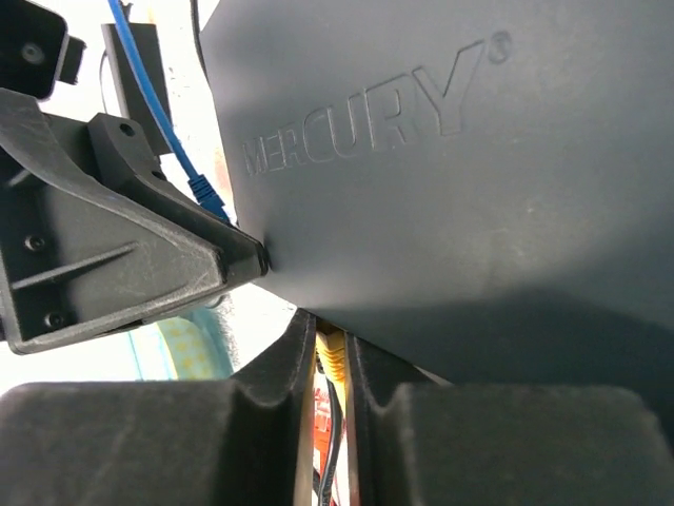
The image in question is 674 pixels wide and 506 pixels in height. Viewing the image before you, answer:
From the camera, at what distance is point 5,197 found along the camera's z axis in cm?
14.8

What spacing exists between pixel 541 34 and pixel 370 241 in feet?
0.169

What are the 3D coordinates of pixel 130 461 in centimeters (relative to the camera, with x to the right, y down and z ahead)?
(-1.5, 1.5, 3.1)

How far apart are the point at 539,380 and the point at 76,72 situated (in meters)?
0.242

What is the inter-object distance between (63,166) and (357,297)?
4.83 inches

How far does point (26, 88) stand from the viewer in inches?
7.47

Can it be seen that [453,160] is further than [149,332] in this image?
No

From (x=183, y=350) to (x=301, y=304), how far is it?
0.295 metres

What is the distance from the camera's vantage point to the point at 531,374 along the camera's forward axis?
6.2 cm

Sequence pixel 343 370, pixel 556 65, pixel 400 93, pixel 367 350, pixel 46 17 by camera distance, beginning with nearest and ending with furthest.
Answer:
pixel 556 65, pixel 400 93, pixel 367 350, pixel 343 370, pixel 46 17

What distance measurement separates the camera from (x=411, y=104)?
71 mm

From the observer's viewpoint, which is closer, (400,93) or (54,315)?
(400,93)

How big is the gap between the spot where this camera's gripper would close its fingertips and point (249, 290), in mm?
141

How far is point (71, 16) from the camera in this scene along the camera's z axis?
0.513 meters

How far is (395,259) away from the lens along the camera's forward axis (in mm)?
85

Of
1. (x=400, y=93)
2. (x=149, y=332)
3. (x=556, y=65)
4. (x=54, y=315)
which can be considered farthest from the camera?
(x=149, y=332)

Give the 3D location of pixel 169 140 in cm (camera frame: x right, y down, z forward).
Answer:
(-9.2, -6.4, 22.5)

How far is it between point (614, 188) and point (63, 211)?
169 millimetres

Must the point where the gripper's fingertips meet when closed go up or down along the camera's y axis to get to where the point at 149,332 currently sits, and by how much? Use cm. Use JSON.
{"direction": "down", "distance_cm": 5.5}

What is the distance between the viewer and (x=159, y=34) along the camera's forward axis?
1.059 feet

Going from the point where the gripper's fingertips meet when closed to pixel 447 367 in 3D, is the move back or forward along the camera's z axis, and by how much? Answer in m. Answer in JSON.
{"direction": "back", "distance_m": 0.070}

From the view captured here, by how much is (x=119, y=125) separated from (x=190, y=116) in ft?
0.378

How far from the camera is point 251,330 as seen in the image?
0.981 feet

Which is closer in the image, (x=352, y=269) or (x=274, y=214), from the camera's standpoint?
(x=352, y=269)

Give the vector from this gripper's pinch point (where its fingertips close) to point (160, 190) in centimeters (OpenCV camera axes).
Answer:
(-7.2, -4.7, 2.2)

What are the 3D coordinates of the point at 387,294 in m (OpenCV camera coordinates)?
(0.011, 0.008, 0.091)

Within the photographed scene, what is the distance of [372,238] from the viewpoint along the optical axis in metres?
0.090
